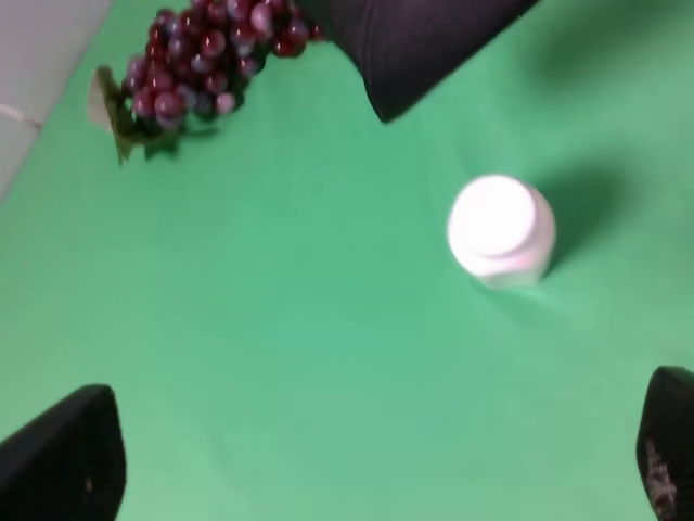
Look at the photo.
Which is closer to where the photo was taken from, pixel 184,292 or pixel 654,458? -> Pixel 654,458.
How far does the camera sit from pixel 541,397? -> 44.0 cm.
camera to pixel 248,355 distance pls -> 51.4 cm.
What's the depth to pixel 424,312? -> 47.2 cm.
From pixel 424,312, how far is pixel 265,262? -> 13.4 cm.
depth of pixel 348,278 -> 49.4 cm.
